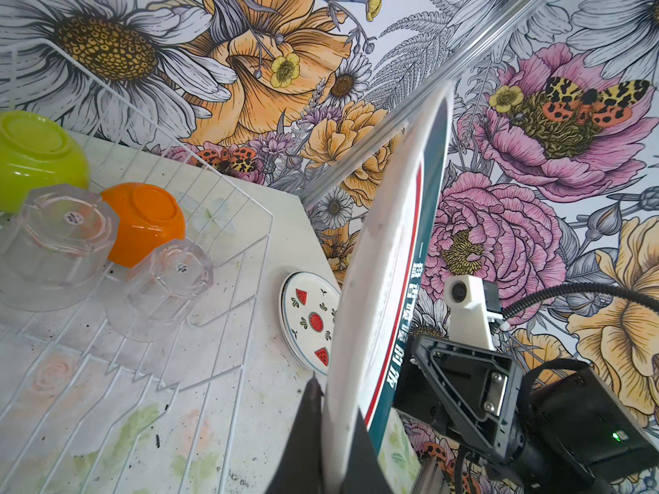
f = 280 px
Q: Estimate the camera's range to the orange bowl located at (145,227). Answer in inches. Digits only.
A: 12.8
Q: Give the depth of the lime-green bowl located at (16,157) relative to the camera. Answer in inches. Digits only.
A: 10.3
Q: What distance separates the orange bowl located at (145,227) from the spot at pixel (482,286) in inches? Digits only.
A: 14.9
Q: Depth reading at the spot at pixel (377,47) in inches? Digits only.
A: 21.3
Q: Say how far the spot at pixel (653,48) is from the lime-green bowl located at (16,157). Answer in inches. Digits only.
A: 37.6
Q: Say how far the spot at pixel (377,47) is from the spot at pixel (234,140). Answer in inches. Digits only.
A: 13.3
